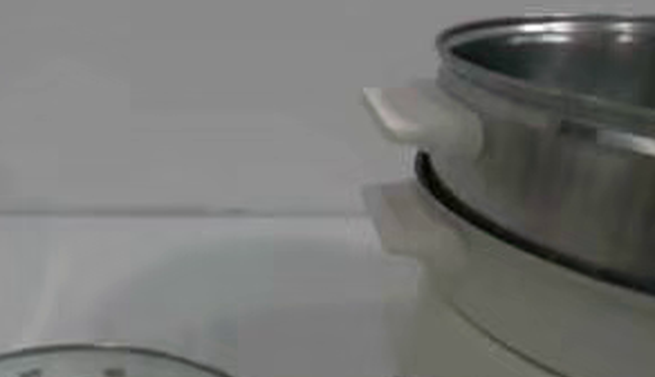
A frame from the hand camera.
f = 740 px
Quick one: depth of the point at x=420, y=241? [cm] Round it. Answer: 39 cm.
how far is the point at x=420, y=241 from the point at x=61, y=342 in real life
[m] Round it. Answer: 0.27 m.
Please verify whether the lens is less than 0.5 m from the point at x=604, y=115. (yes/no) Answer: Yes.
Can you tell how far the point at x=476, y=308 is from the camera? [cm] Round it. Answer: 39 cm.
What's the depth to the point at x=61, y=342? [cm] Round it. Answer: 50 cm.
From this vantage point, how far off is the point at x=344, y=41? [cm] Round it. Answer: 68 cm.
